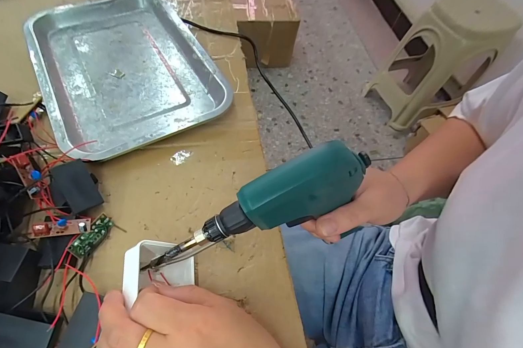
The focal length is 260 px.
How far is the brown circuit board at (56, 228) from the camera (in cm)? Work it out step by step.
Opposite edges: (31, 230), (90, 225)
True size ≈ 5.3 cm
Size in pixels = sqrt((90 - 31)^2 + (230 - 225)^2) = 59 px
Distance from the camera = focal length * true size / size in pixels = 260 * 5.3 / 59 = 23.4 cm
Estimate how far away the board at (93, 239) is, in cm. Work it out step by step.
Opposite edges: (108, 217), (74, 256)
True size ≈ 4.9 cm
Size in pixels = sqrt((108 - 74)^2 + (256 - 217)^2) = 52 px
Distance from the camera = focal length * true size / size in pixels = 260 * 4.9 / 52 = 24.5 cm
